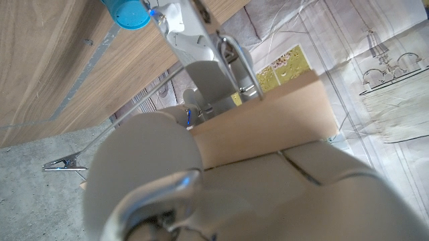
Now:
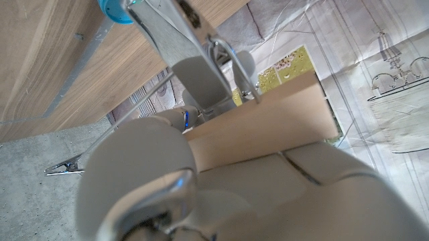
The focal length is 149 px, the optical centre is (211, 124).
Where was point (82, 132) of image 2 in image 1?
[86, 135]
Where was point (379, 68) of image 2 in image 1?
[369, 64]
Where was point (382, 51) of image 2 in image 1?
[371, 48]
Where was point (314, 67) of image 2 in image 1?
[309, 65]
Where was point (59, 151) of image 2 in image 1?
[64, 153]
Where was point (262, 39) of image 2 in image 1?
[259, 40]
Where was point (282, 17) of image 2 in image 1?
[278, 19]
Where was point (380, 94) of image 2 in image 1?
[371, 88]
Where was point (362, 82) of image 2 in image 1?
[354, 78]
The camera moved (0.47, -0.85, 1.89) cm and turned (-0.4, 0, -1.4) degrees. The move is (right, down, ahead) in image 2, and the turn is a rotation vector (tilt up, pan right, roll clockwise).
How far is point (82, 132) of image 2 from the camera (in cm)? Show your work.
Same point in image 1: (86, 135)
Lens distortion: small
Without the rotation = (86, 135) rotated by (0.4, 0, 1.4) degrees = (86, 131)
Parallax in x = 86 - 82 = 4 px, too small to triangulate
Estimated depth ≈ 76.4 cm
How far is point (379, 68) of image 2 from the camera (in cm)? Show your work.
Same point in image 1: (369, 64)
Lens distortion: small, but non-square pixels can throw off triangulation
Estimated depth ≈ 29.1 cm
